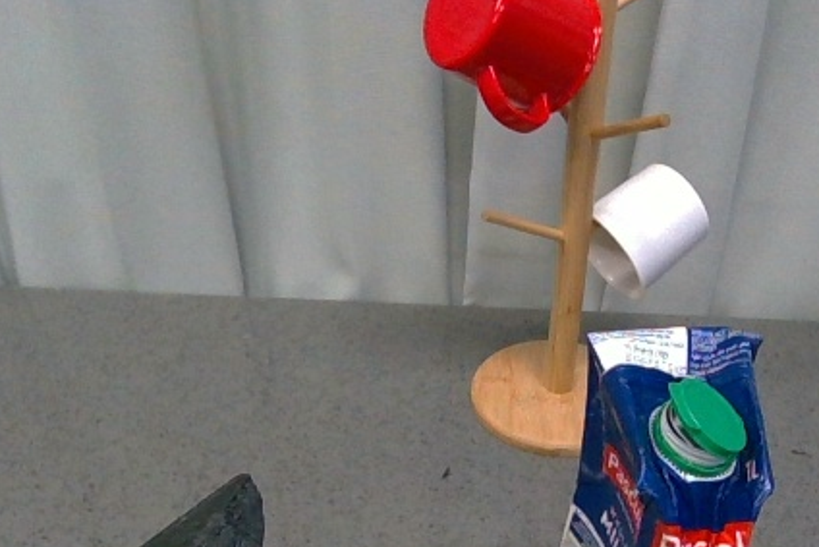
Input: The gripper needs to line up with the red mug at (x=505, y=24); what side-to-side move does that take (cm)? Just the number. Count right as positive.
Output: -1.1
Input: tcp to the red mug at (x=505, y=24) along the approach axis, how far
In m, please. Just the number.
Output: 0.328
